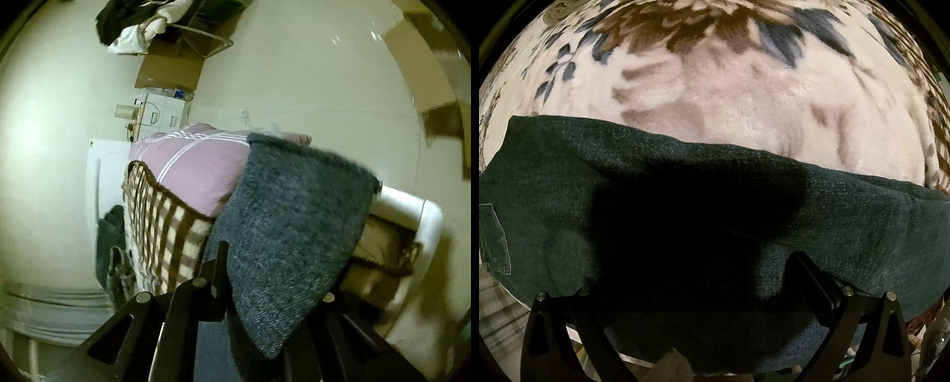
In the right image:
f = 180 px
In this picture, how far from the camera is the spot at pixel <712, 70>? Estimated at 142 mm.
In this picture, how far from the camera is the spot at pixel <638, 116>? Estimated at 153 mm.
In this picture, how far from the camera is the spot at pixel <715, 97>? Estimated at 145 mm.
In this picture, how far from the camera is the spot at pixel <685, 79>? Estimated at 145 mm.
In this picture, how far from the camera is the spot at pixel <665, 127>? Estimated at 151 mm.
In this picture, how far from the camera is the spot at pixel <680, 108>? Estimated at 149 mm.
